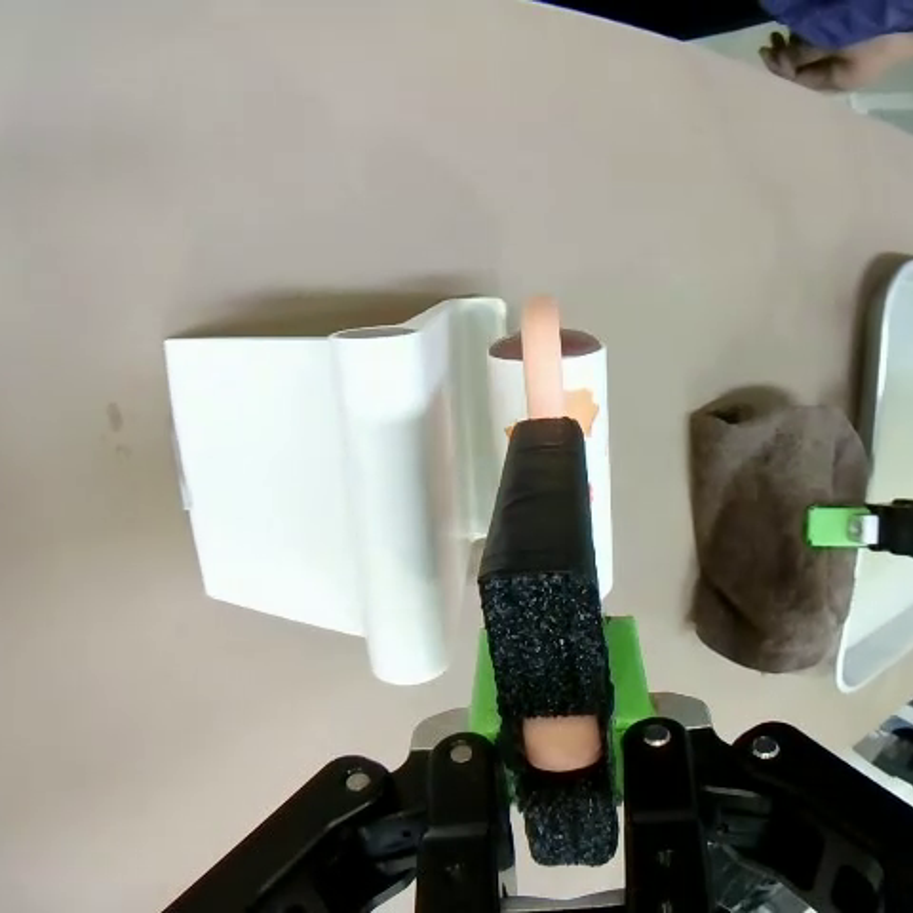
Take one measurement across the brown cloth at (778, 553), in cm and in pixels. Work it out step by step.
True size ≈ 17.6 cm
Opposite edges: (778, 390), (778, 672)
Size in pixels = 672 - 390 = 282 px
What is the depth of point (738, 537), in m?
0.391
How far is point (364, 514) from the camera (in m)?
0.188
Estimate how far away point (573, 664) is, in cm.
10.8
